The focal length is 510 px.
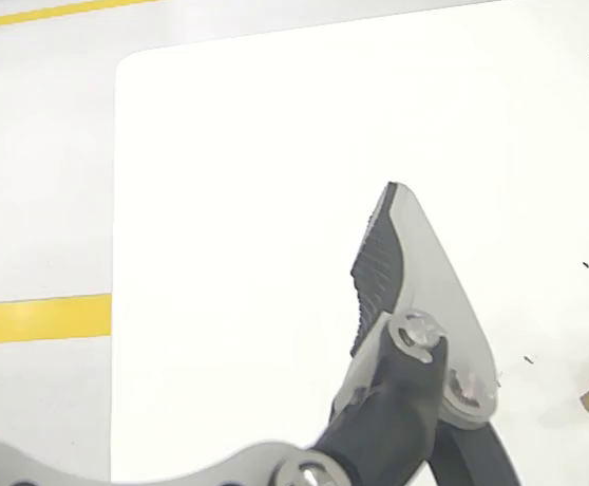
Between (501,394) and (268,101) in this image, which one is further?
(268,101)

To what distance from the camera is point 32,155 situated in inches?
53.40

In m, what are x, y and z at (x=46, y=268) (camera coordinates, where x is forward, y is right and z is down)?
(1.145, -0.586, 0.076)

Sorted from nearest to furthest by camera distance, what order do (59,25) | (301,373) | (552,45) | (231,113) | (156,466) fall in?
1. (156,466)
2. (301,373)
3. (231,113)
4. (552,45)
5. (59,25)

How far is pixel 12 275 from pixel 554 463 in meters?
1.151

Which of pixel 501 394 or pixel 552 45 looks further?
pixel 552 45

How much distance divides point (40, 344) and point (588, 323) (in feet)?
3.276

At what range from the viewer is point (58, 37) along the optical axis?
1736 millimetres

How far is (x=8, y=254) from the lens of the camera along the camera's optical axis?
1160 millimetres

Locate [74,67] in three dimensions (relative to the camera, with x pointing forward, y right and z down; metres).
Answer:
(1.624, -0.760, -0.620)

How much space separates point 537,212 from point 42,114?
1.497 metres

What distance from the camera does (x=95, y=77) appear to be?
1593mm

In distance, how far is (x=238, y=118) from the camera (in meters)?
0.413

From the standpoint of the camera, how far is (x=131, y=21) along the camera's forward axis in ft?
5.944

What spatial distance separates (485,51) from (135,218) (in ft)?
1.121

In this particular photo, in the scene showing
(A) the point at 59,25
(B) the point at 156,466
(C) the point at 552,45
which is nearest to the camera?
(B) the point at 156,466

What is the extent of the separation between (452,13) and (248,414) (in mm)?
430

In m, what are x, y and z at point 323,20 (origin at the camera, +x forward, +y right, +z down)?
(1.830, 0.120, -0.797)

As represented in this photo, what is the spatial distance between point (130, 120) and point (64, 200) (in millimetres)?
987

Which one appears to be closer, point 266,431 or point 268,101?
point 266,431

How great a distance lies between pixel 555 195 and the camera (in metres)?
0.385

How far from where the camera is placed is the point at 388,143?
406 mm

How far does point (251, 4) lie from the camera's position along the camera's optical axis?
6.222 ft
